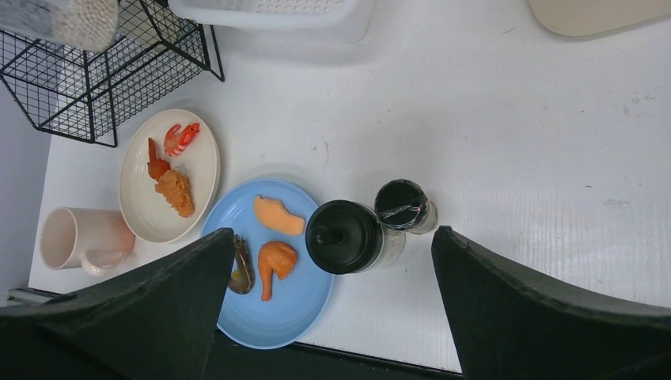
**Question:** how far away is point (341, 257) from the camera in this shot
Roughly is fine. Spell it out.
**Answer:** Two hundred seventy-seven millimetres

**Question:** Distance from camera: which is greater, the small dark-capped bottle at (403, 206) or point (536, 78)?
**Answer:** Point (536, 78)

**Question:** Can you see whether point (449, 184) or point (202, 133) is farther from the camera?
**Answer:** Point (202, 133)

**Question:** I want to know how far point (449, 184) is from the small dark-capped bottle at (403, 206). Roughly is fine. Spell it out.
**Answer:** One hundred fifteen millimetres

**Question:** Distance of point (341, 257) relative to point (202, 133)? Roughly is fine. Spell it out.
**Answer:** Three hundred thirty millimetres

**Question:** Depth estimate for point (566, 252), please. Roughly is fine. Spell it out.
**Answer:** Three hundred nine millimetres

**Question:** Tell me how far into the scene point (469, 197) sits, measured from the camera. Roughly is fine. Spell it out.
**Answer:** Three hundred forty-nine millimetres

**Question:** How far apart, point to point, are point (536, 78) and point (469, 197)? Roughly is fine. Spell it out.
**Answer:** One hundred thirty-five millimetres

